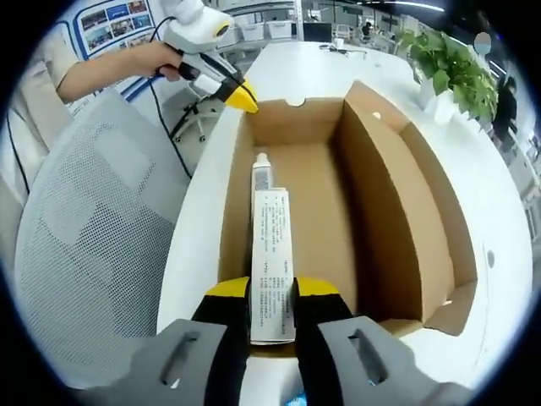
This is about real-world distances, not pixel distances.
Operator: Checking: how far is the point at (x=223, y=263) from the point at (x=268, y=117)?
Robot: 21.8 cm
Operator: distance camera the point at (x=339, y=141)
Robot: 26.5 cm
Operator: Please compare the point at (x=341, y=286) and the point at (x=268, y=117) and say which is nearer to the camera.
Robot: the point at (x=341, y=286)
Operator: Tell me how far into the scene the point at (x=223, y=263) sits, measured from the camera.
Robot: 12.2 cm
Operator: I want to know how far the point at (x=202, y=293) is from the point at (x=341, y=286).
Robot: 16.6 cm
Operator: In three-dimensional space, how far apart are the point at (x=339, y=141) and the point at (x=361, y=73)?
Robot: 54.4 cm
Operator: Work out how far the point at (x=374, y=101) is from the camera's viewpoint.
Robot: 22.1 cm
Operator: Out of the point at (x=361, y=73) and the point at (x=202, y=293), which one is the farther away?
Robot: the point at (x=361, y=73)
